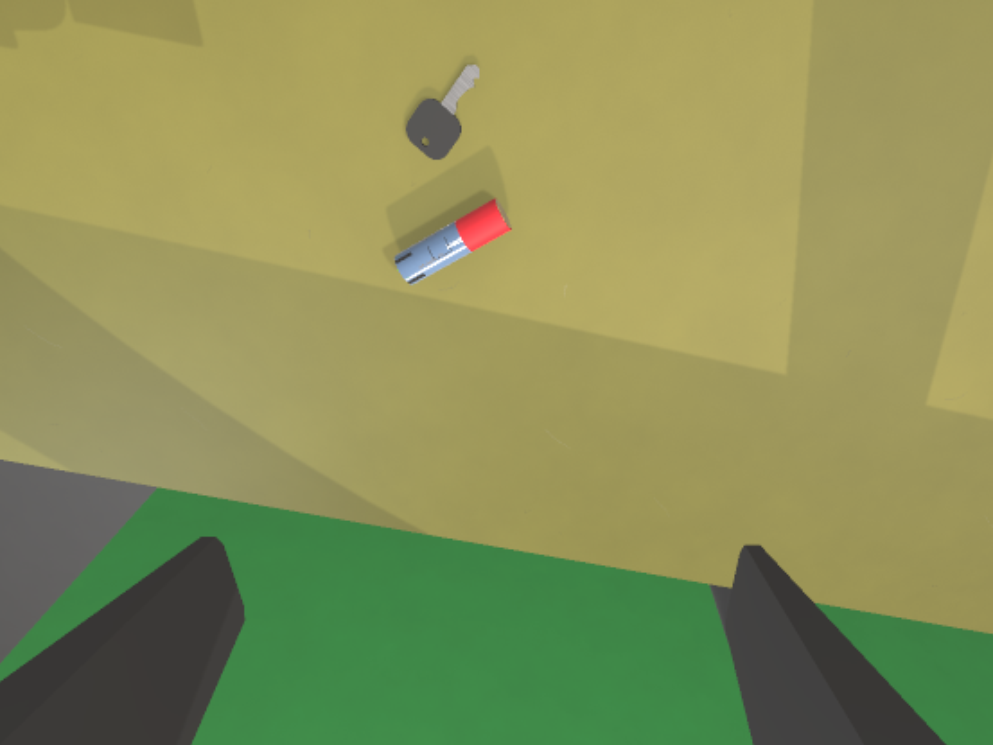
Q1. Need the left-right offset of the key near column 440, row 119 wrt the fingertips.
A1. Left 4.6 centimetres.

Q2. Could you say whether the spot at column 126, row 379 or the spot at column 408, row 359 is closer to the end effector tips?
A2. The spot at column 408, row 359.

Q3. The battery near column 453, row 241: left or right of the hand?
A3. Left.

Q4. Left or right of the gripper: the spot at column 480, row 271?
A4. Left.

Q5. In the robot's wrist image, does the tool tip move up or down to aim at the key near column 440, row 119?
A5. Up.

Q6. What's the approach-axis offset to the battery near column 453, row 241 from the fingertips?
A6. 26.3 centimetres.

